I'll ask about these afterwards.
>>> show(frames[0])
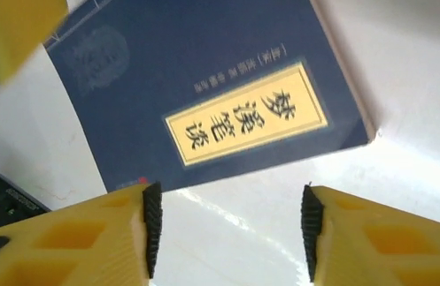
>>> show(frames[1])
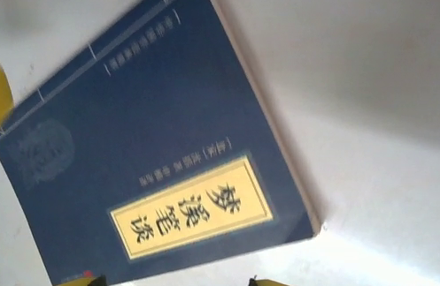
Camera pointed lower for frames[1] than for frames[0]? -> no
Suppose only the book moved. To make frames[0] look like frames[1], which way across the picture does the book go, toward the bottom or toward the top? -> toward the bottom
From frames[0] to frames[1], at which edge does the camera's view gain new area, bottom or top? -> top
